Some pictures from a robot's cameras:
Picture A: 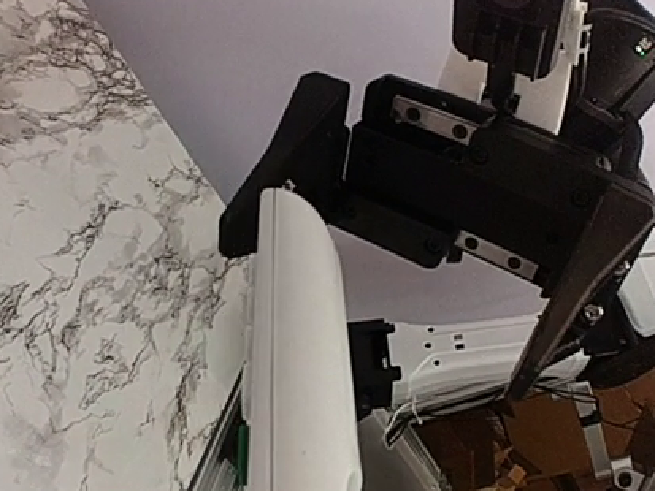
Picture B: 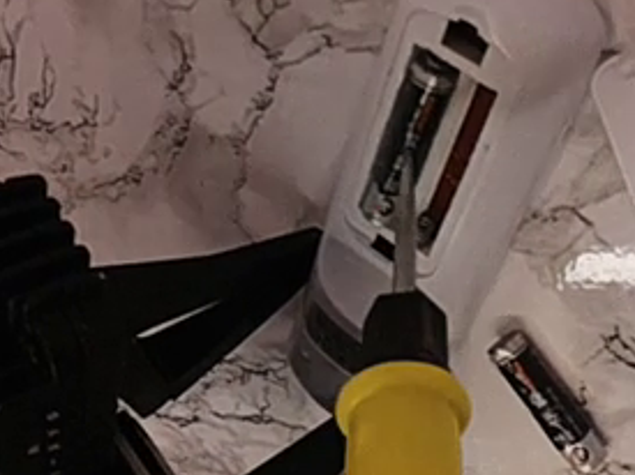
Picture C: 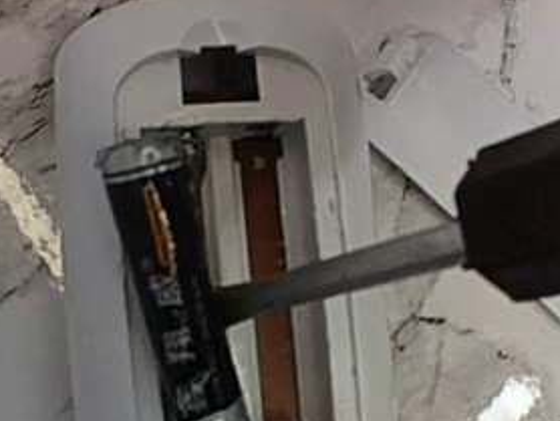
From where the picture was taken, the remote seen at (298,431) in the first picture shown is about 8cm away.
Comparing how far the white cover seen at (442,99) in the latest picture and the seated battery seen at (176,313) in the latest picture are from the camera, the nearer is the seated battery.
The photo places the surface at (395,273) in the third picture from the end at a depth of 72cm.
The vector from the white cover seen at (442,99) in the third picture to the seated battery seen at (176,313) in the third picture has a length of 7cm.
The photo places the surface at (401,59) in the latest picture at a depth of 12cm.
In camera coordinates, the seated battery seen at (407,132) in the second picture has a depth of 17cm.
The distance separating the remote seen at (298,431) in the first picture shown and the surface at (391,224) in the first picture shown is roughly 15cm.
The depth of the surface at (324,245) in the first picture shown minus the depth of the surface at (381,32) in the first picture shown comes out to -43cm.
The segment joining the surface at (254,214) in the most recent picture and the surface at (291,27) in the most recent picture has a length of 3cm.
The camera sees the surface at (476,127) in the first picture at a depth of 19cm.
